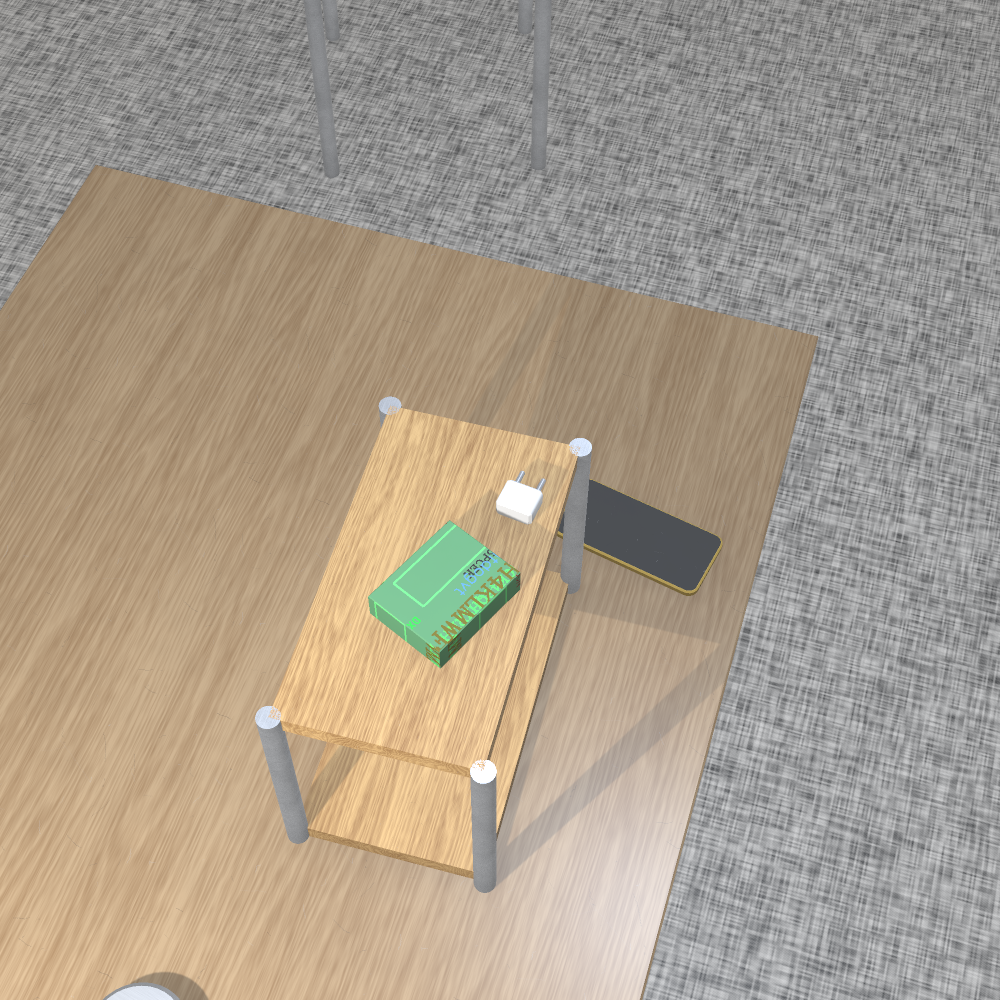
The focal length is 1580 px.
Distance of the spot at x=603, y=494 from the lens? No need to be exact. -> roughly 1.6 m
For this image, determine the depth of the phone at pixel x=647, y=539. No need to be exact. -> roughly 1.6 m
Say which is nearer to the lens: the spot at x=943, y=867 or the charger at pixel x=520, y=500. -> the charger at pixel x=520, y=500
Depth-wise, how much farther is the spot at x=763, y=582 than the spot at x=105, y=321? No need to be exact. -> roughly 0.7 m
